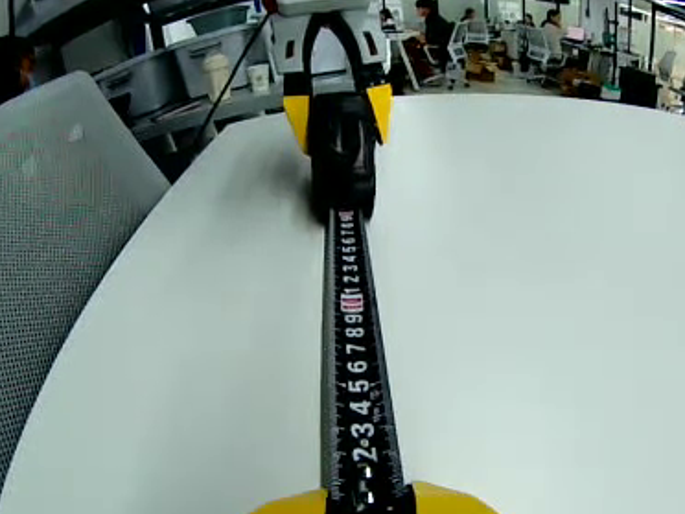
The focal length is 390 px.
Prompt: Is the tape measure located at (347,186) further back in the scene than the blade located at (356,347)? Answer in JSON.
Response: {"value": true}

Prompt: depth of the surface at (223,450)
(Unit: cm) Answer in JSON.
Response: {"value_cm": 14.4}

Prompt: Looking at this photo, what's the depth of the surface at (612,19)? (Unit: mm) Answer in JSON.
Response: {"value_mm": 3670}

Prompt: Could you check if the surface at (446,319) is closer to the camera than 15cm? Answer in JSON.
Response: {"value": false}

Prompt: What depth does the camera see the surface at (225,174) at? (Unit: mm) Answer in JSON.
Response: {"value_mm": 420}

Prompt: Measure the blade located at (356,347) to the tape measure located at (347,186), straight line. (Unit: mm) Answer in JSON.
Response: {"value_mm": 131}

